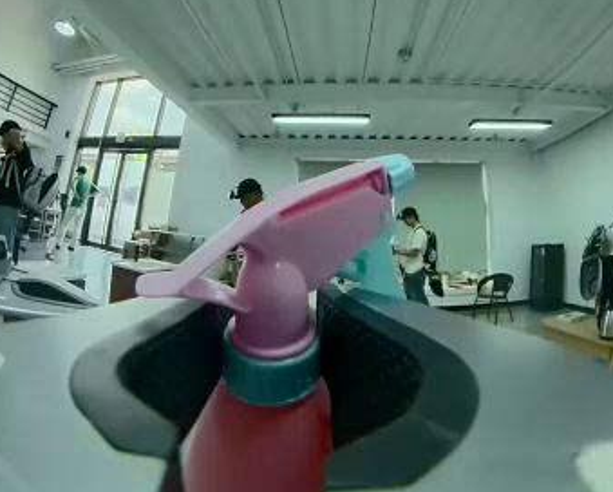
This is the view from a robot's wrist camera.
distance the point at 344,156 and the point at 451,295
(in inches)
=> Best guess: 121.4 inches.
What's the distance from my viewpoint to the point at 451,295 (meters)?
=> Its depth is about 4.669 meters.
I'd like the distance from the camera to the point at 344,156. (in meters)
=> Estimated at 4.841 meters.
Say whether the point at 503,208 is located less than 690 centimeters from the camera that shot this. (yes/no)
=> Yes
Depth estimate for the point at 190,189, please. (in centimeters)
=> I'd say 517.1 centimeters.
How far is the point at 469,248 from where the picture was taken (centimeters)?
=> It's about 482.1 centimeters away.
